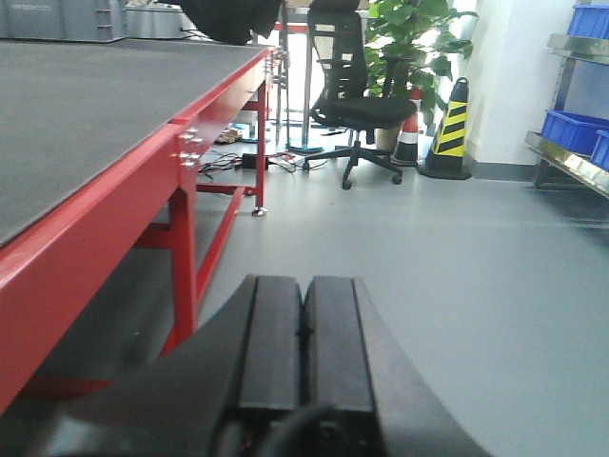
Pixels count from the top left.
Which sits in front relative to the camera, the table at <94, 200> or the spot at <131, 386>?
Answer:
the spot at <131, 386>
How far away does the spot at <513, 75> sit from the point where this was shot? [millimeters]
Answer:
2792 millimeters
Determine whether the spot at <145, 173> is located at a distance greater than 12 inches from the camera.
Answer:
yes
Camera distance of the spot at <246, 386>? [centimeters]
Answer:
8.4 centimeters
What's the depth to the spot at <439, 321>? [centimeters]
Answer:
163.2 centimeters
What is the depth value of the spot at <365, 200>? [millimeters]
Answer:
2642 millimeters
